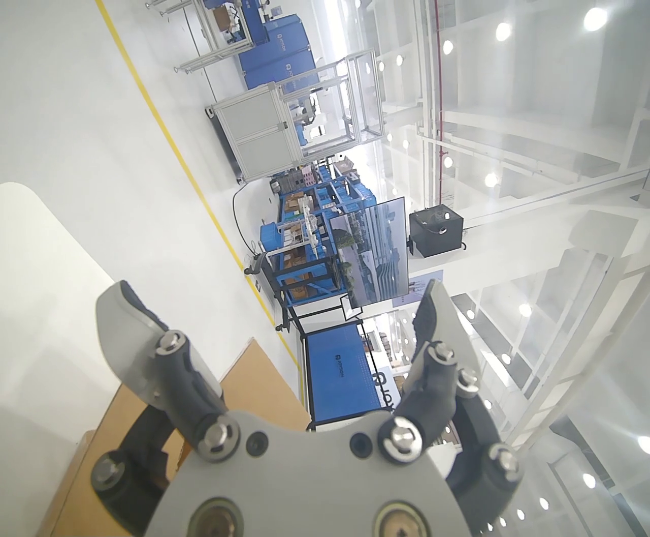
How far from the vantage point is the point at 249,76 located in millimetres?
4982

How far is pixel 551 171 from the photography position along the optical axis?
11.635ft

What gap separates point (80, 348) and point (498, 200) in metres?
5.639

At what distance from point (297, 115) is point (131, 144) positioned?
2.390 meters

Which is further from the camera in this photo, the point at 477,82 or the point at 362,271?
the point at 477,82

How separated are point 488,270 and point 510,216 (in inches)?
37.88

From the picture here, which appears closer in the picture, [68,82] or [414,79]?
[68,82]

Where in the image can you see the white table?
(31,265)

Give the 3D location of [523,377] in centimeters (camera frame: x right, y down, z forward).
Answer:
(425.3, 209.0, 460.6)

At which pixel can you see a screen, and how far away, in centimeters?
[370, 254], 279.5 centimeters

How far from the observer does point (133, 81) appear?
157.0cm

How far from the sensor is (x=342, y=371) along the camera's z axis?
3.534m

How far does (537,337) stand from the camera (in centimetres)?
422.4

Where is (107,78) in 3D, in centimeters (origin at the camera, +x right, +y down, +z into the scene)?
(-121.2, -116.0, 132.1)

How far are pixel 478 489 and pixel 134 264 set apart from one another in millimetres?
1520

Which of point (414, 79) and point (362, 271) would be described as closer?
point (362, 271)

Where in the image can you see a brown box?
[253, 380]

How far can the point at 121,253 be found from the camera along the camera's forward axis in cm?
116.6

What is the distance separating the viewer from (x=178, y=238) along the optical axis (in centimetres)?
165.4

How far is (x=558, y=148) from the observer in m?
3.365
